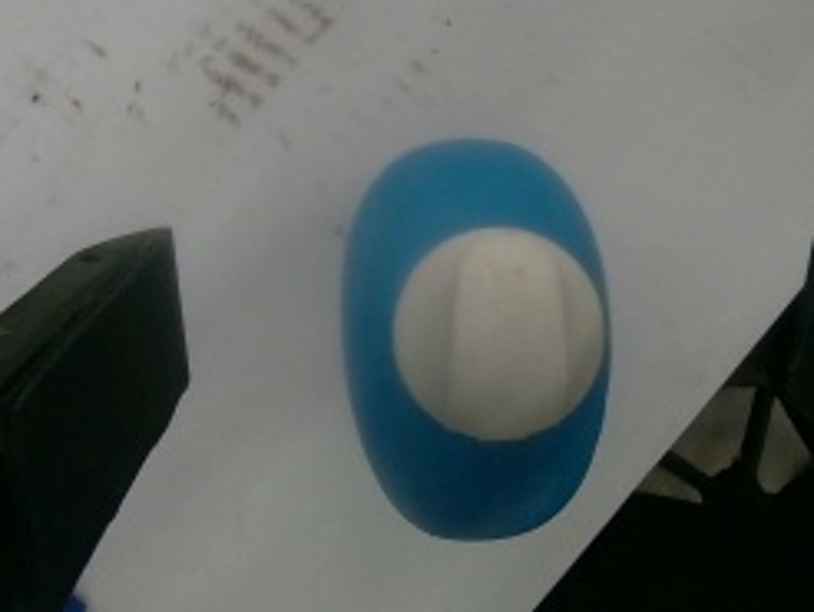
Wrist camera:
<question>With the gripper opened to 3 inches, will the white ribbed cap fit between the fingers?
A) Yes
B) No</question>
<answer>A</answer>
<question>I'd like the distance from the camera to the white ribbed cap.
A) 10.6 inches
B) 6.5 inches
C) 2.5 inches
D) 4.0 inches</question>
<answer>D</answer>
